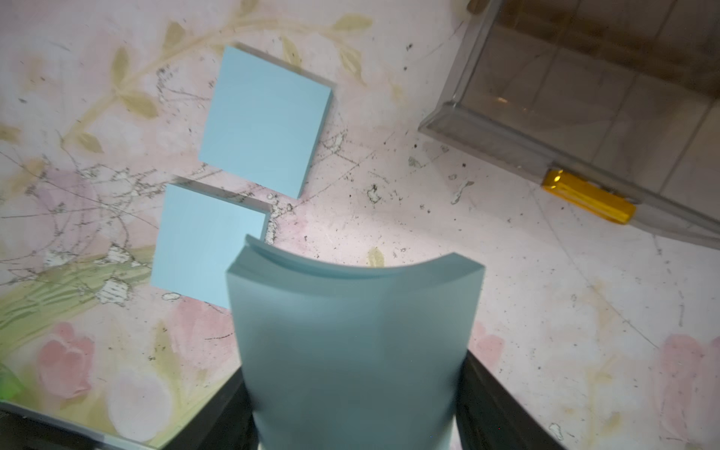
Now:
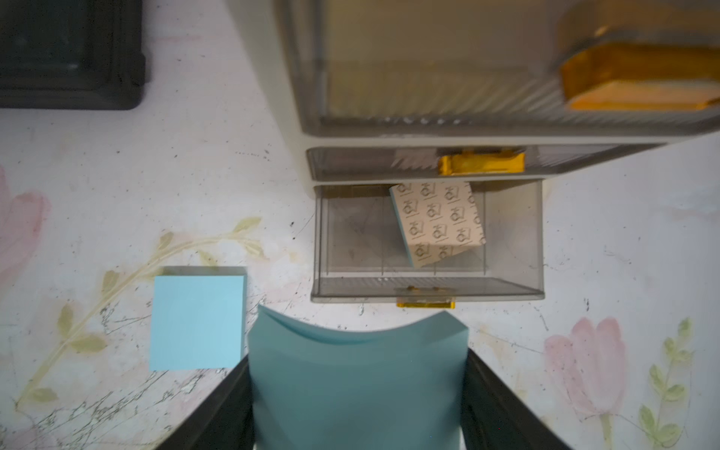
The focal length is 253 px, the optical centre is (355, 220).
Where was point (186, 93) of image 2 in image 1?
out of view
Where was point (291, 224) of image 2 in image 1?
[409, 47]
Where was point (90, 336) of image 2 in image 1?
[143, 96]
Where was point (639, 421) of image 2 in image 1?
out of view
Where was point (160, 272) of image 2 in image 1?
[232, 45]
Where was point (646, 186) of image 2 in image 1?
out of view
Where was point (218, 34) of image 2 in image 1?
out of view
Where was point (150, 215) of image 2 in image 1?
out of view
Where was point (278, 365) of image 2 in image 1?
moved
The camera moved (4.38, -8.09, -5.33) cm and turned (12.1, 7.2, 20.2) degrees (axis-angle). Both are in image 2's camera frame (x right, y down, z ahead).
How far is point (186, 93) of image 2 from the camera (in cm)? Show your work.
Same point in image 1: out of view, so can't triangulate
Depth by eye ≈ 25.1 cm
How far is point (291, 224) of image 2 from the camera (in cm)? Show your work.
Same point in image 1: (409, 47)
Lens distortion: small, but non-square pixels can throw off triangulation
Depth by eye ≈ 25.4 cm
